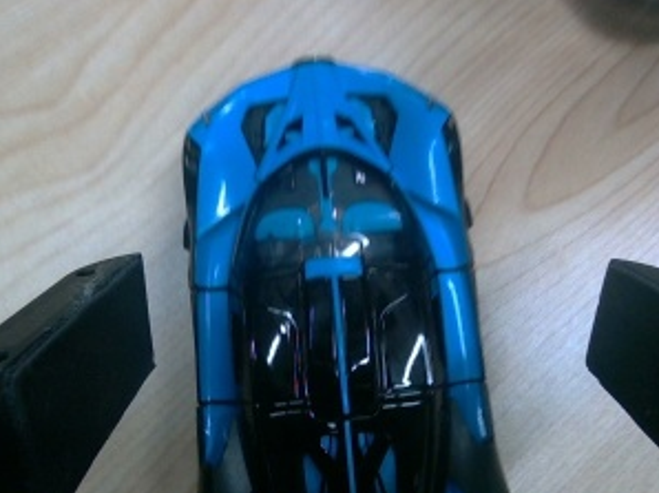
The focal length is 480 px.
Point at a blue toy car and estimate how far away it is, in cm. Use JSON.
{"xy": [346, 438], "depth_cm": 9.2}
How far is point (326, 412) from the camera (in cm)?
9.3
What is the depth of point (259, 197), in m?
0.111
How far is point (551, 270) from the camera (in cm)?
13.2
